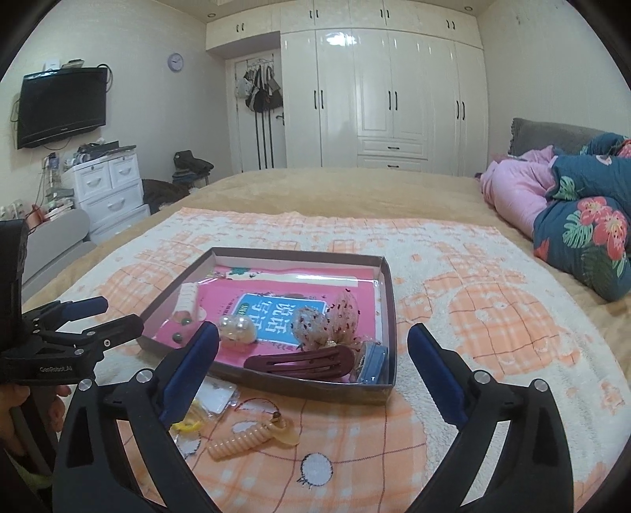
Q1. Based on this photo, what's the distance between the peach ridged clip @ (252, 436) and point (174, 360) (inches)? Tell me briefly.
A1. Best guess: 5.1 inches.

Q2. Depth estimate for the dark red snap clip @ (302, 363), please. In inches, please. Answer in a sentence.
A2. That's 9.0 inches.

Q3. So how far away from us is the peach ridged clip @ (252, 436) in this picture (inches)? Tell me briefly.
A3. Estimated at 6.0 inches.

